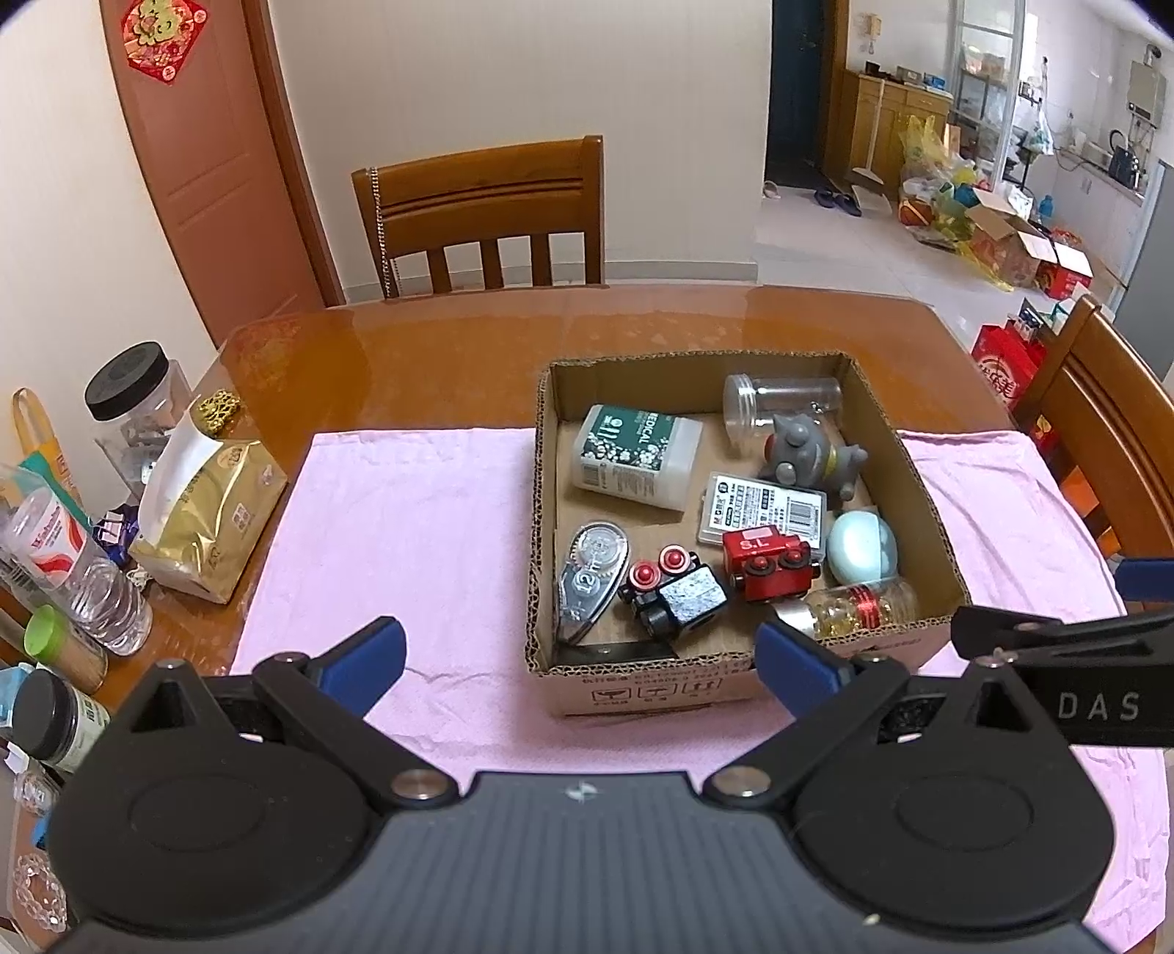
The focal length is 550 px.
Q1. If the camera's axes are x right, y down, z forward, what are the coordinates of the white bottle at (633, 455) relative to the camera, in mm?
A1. (35, -25, 357)

